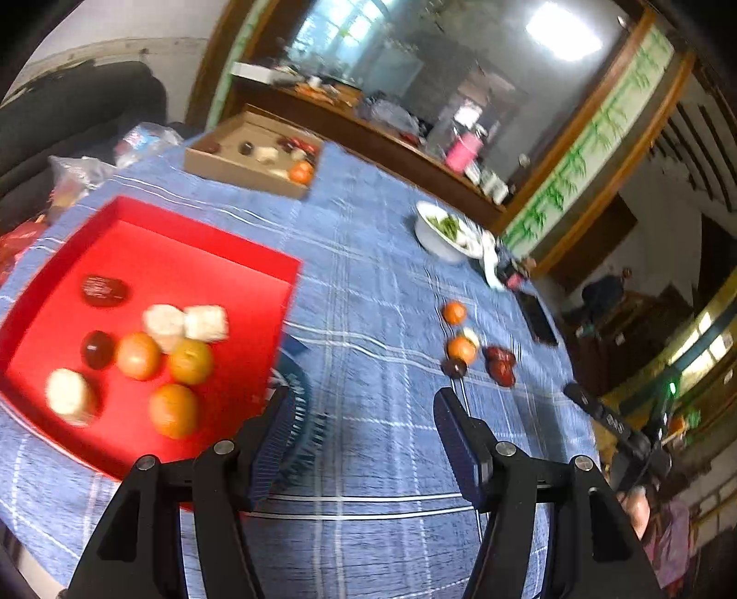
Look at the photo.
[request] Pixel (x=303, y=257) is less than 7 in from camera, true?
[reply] No.
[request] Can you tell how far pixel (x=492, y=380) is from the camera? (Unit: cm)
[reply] 34.6 cm.
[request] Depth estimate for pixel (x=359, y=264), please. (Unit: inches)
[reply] 14.5 in.
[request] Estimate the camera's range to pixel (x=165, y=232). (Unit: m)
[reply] 0.233 m.
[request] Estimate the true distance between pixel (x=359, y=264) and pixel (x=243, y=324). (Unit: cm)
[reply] 18.6 cm.
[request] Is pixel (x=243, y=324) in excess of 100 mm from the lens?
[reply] Yes.
